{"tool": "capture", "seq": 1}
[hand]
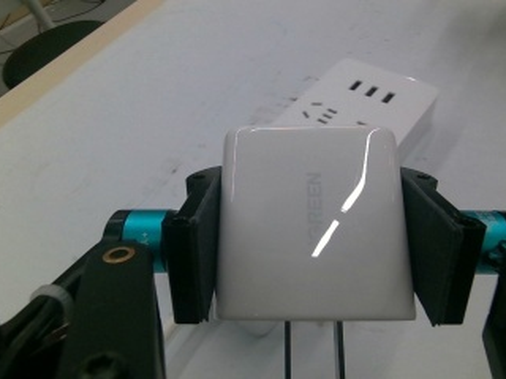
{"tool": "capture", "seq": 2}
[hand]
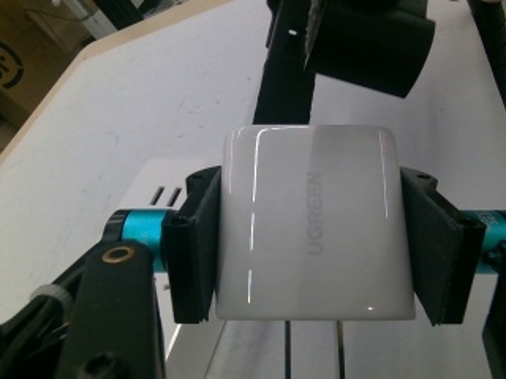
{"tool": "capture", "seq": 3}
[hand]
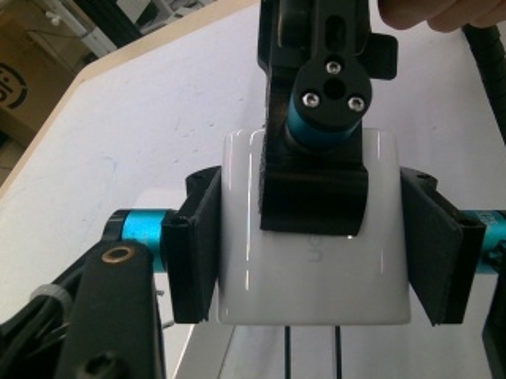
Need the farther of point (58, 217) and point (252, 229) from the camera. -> Point (58, 217) is deeper.
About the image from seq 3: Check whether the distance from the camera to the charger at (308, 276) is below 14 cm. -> Yes
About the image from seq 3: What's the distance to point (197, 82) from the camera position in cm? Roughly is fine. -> It's 36 cm away.
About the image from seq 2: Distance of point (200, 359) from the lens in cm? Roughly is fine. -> Approximately 16 cm.
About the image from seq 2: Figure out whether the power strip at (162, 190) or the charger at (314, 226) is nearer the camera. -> That's the charger.
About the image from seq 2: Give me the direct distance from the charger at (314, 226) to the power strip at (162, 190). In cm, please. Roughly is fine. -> Somewhere around 15 cm.
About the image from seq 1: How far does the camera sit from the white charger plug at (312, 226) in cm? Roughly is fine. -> Its depth is about 7 cm.
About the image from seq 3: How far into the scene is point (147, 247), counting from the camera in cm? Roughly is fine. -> Depth: 7 cm.
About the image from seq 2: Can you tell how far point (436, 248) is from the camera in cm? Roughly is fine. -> Roughly 6 cm.
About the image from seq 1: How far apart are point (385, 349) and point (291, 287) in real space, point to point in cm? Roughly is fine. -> Close to 14 cm.
